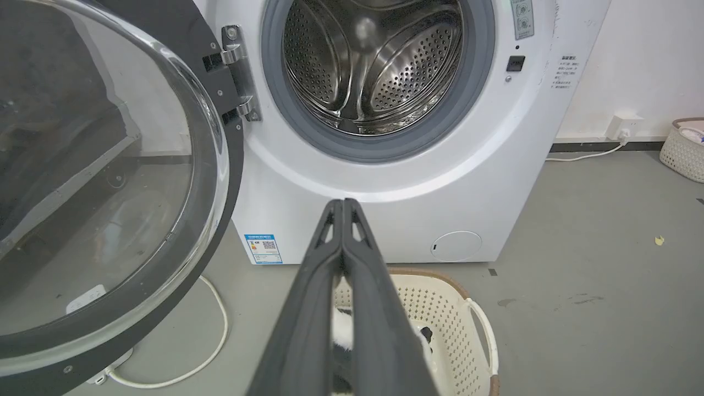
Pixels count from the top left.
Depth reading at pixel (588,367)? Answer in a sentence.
From where the picture was taken, pixel (588,367) is about 49.7 cm away.

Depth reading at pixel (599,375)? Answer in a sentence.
From where the picture was taken, pixel (599,375) is about 48.3 cm away.

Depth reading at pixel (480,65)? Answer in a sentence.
From where the picture was taken, pixel (480,65) is about 39.0 cm away.

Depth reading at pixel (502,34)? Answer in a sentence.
From where the picture was taken, pixel (502,34) is about 36.6 cm away.

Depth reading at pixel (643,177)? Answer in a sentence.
From where the picture was taken, pixel (643,177) is about 91.2 cm away.

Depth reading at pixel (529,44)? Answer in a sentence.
From where the picture was taken, pixel (529,44) is about 37.0 cm away.

